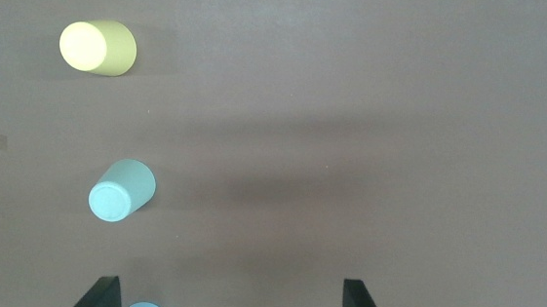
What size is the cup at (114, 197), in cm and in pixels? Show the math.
Actual span ~ 10.0 cm
Edges: (97, 216), (146, 166)
Apparent span = sqrt((146 - 97)**2 + (216 - 166)**2) = 70 px
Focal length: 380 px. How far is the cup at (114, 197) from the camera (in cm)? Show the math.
Distance from the camera = focal length * actual span / apparent span = 380 * 10.0 / 70 = 54.3 cm
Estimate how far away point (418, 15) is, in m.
0.507
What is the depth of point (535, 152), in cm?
54.8
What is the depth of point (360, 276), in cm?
60.0
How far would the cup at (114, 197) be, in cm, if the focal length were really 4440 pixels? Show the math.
Distance from the camera = focal length * actual span / apparent span = 4440 * 10.0 / 70 = 634.3 cm
